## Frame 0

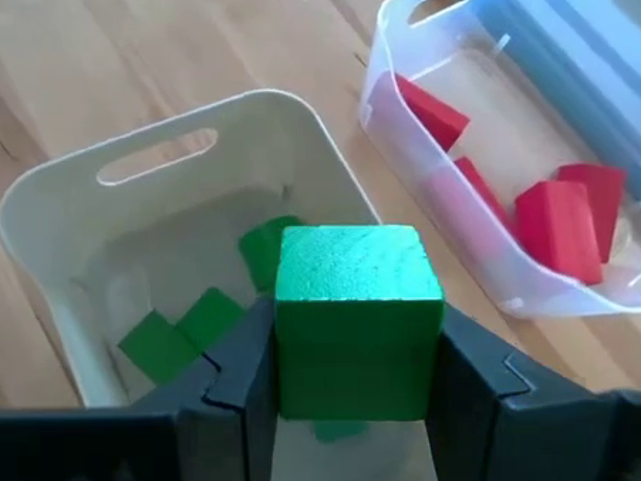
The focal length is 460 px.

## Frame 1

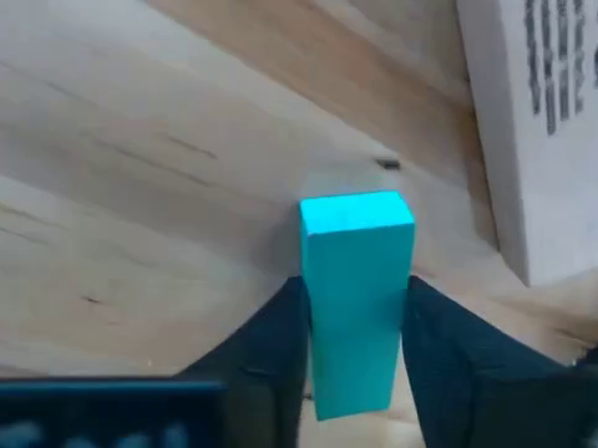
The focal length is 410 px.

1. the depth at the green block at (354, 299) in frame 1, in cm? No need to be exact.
Roughly 10 centimetres.
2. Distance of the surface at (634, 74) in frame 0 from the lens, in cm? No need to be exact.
I'd say 31 centimetres.
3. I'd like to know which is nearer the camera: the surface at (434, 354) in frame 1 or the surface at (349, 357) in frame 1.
That's the surface at (434, 354) in frame 1.
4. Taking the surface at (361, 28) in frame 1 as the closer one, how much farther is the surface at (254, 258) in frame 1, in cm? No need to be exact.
The surface at (254, 258) in frame 1 is 3 centimetres farther back.
